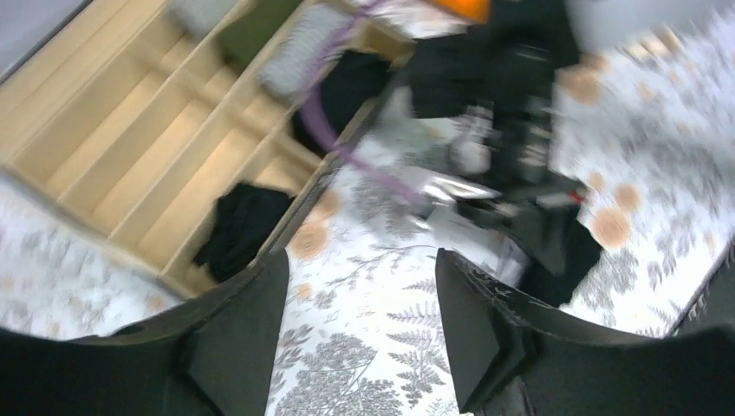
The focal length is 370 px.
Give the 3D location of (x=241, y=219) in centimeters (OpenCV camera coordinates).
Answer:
(-11.1, 0.7, 32.3)

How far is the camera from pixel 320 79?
36.3 cm

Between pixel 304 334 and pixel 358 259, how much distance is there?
0.292ft

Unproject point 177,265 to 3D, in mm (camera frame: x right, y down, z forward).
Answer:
(-171, 48, 329)

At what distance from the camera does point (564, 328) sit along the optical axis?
70 mm

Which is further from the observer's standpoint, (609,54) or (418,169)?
(609,54)

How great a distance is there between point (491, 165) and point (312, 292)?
20.6cm

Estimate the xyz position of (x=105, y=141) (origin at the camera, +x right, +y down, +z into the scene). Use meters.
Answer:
(-0.274, -0.073, 0.383)

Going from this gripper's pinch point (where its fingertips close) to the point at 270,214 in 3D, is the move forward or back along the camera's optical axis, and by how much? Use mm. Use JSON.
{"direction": "forward", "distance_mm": 178}

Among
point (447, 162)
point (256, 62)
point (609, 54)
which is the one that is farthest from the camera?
point (609, 54)

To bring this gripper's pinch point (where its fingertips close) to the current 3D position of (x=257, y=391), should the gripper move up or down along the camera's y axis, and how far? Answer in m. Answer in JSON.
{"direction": "down", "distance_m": 0.033}

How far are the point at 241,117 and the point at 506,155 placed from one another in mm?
255

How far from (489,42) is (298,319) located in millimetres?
287

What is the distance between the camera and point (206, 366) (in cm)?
7.4

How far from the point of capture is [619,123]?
431 mm

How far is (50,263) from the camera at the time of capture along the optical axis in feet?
1.19

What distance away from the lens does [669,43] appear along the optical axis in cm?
46.0

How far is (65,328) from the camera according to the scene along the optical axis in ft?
1.15

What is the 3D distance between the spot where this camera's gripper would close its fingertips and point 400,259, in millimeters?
237

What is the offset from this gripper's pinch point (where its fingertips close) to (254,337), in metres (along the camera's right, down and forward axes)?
(-0.030, 0.016, -0.046)

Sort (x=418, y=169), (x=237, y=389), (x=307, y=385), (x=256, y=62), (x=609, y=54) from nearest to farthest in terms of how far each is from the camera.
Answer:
(x=237, y=389) → (x=418, y=169) → (x=307, y=385) → (x=256, y=62) → (x=609, y=54)

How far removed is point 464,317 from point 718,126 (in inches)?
20.47

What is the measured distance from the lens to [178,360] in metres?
0.06

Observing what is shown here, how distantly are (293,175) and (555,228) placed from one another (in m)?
0.26

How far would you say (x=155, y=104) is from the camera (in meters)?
0.36

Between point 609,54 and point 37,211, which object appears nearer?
point 37,211
